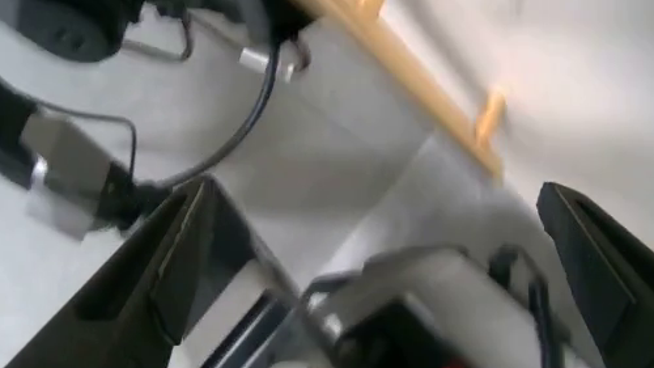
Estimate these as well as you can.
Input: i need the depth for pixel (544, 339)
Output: Roughly 556 mm
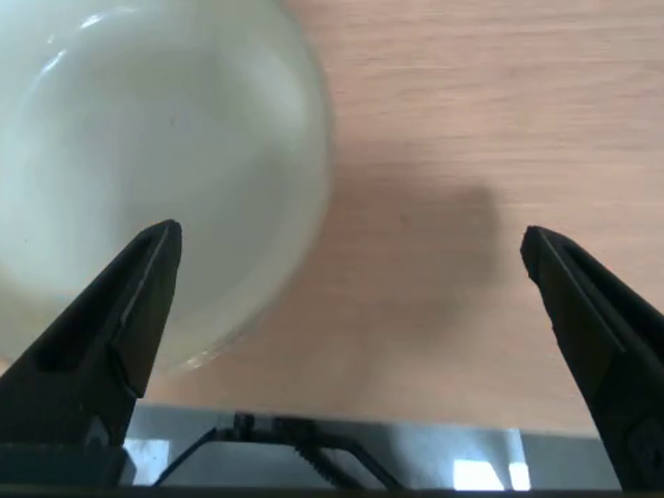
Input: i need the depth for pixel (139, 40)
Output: Roughly 180 mm
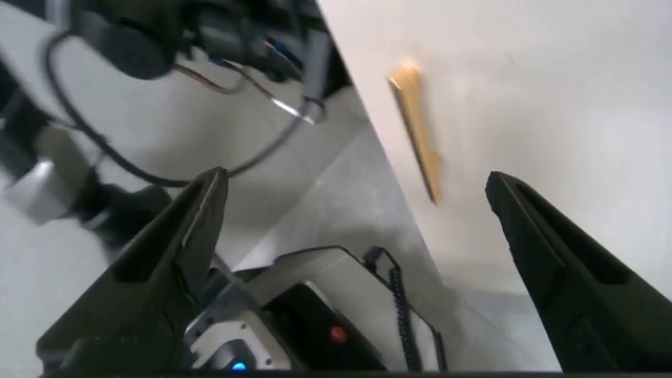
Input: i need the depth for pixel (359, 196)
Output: Roughly 992 mm
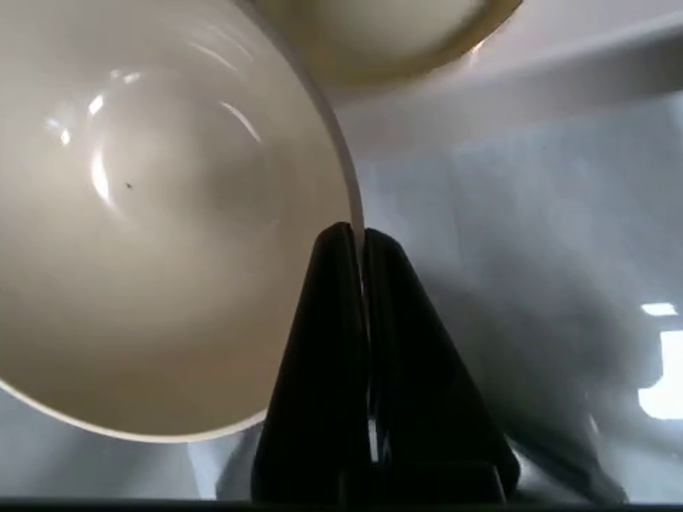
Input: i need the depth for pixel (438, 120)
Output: Roughly 614 mm
